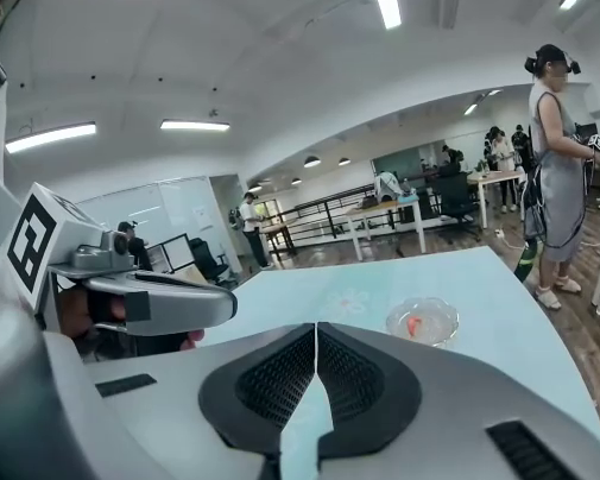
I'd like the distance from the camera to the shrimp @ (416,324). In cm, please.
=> I'd estimate 33.3cm.
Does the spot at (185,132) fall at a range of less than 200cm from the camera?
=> nope
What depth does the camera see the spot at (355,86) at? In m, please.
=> I'd say 2.395m.
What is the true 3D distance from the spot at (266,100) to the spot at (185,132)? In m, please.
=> Roughly 1.819m.
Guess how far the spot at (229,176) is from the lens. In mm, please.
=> It's roughly 4147mm from the lens.
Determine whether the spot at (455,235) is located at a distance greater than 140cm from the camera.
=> yep
